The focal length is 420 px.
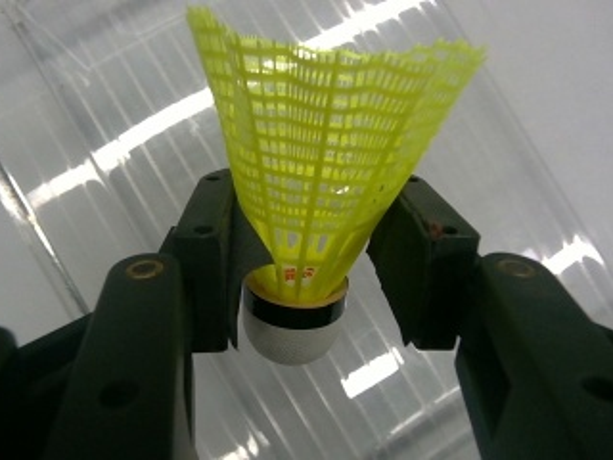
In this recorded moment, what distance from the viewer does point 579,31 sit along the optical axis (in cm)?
17.9

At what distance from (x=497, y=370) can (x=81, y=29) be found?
18.0 centimetres

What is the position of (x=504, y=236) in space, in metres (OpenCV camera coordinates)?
(0.079, 0.003, 0.170)

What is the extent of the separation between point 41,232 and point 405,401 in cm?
15.3

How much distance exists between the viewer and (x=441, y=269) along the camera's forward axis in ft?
0.271

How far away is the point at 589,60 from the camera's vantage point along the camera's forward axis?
17.8cm

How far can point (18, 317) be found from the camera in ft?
0.489

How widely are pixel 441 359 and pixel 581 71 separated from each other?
0.133 meters

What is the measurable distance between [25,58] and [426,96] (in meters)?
0.159

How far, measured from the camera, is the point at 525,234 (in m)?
0.171

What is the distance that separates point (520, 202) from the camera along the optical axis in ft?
0.562

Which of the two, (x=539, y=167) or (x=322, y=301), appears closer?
(x=322, y=301)

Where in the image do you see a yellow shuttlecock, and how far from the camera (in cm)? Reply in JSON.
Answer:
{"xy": [317, 192], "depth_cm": 8.1}

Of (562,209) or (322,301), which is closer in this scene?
(322,301)

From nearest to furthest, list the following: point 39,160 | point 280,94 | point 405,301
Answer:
1. point 280,94
2. point 405,301
3. point 39,160

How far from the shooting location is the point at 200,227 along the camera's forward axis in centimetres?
8.3

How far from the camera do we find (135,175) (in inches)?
6.15

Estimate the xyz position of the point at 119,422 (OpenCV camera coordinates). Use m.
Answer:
(-0.022, 0.022, 0.047)
